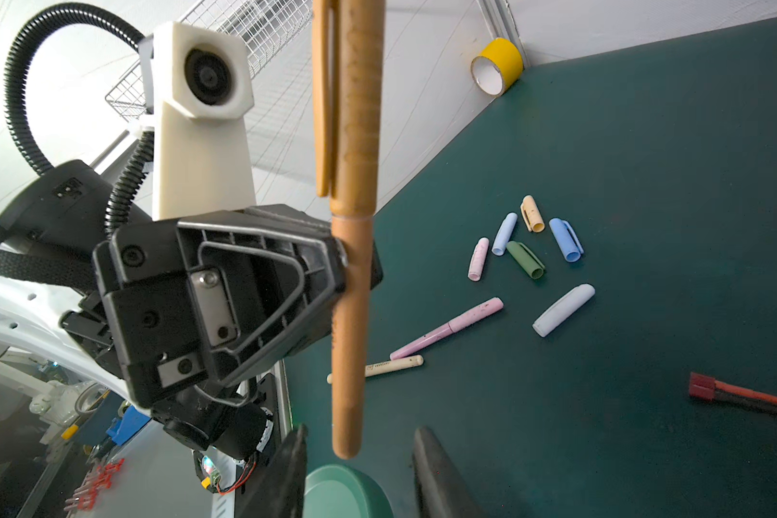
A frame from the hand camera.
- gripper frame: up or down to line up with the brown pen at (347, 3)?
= up
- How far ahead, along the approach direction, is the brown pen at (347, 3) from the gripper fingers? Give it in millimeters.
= 19
